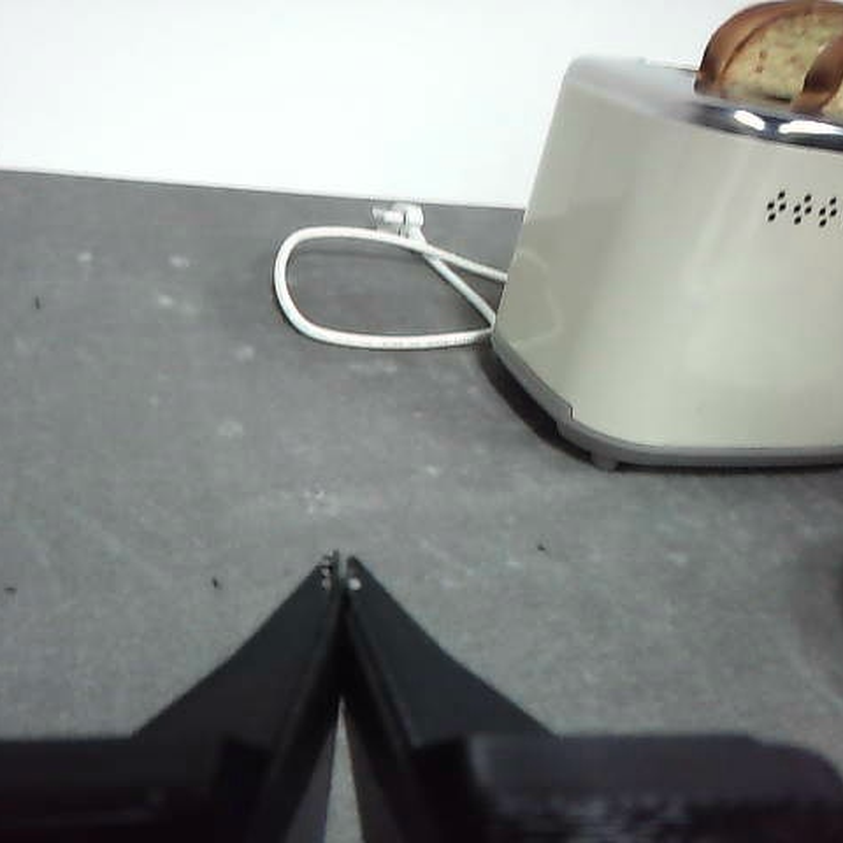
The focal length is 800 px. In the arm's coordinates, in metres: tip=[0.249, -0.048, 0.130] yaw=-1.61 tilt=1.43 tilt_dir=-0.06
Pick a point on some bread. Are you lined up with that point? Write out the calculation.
Bread: pixel (761, 53)
Spot straight below the gripper: below the picture
Offset right in the picture ~ 0.191 m
Offset up in the picture ~ 0.318 m
Picture right, in the arm's axes = (cos(yaw), sin(yaw)) = (cos(-1.61), sin(-1.61)) = (-0.039, -0.999)
Picture up, in the arm's axes = (-sin(yaw), cos(yaw)) = (0.999, -0.039)
Move = offset right * picture right + offset up * picture up = 0.191 * (-0.039, -0.999) + 0.318 * (0.999, -0.039) = (0.310, -0.203) m
New position = tip + move = (0.249, -0.048) + (0.310, -0.203) = (0.559, -0.251) m
Length of the move = sqrt(0.310**2 + (-0.203)**2) = 0.371 m
Lined up (within 0.02 m)? 0.371 >= 0.02, so no
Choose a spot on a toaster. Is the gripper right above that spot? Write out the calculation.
Toaster: pixel (696, 306)
Spot straight below the gripper: below the picture
Offset right in the picture ~ 0.165 m
Offset up in the picture ~ 0.239 m
Picture right, in the arm's axes = (cos(yaw), sin(yaw)) = (cos(-1.61), sin(-1.61)) = (-0.039, -0.999)
Picture up, in the arm's axes = (-sin(yaw), cos(yaw)) = (0.999, -0.039)
Move = offset right * picture right + offset up * picture up = 0.165 * (-0.039, -0.999) + 0.239 * (0.999, -0.039) = (0.232, -0.174) m
New position = tip + move = (0.249, -0.048) + (0.232, -0.174) = (0.481, -0.222) m
Length of the move = sqrt(0.232**2 + (-0.174)**2) = 0.290 m
Lined up (within 0.02 m)? 0.290 >= 0.02, so no
